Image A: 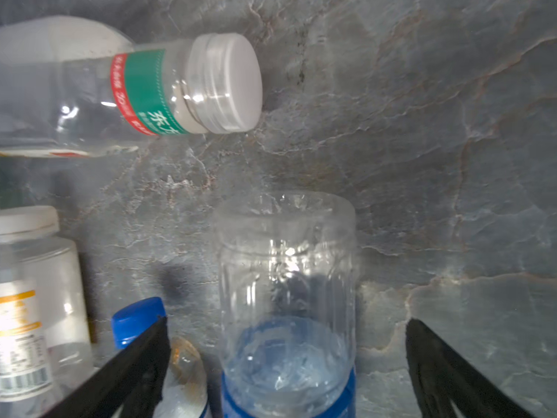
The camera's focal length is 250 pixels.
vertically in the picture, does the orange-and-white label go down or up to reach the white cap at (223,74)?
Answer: up
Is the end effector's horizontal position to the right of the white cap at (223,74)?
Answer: yes
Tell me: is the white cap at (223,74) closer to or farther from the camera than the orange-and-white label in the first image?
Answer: closer
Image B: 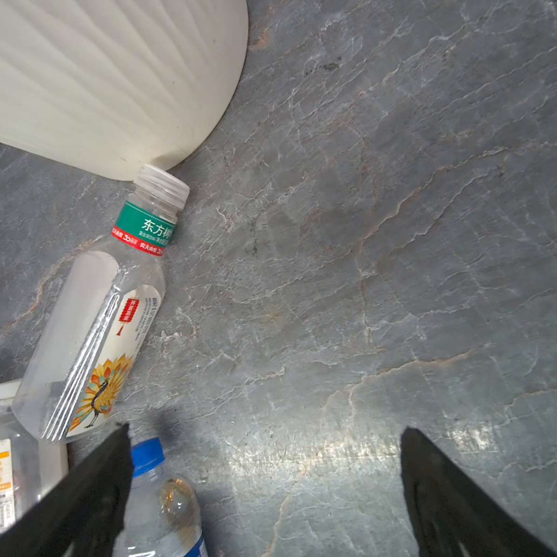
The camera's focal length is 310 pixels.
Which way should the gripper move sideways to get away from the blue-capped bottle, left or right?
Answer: right
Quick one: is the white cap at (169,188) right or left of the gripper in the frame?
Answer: left
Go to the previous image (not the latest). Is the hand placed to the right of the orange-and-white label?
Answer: yes
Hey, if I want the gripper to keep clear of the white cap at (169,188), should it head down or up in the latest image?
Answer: down
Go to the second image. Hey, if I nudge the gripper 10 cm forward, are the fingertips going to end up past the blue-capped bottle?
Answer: yes
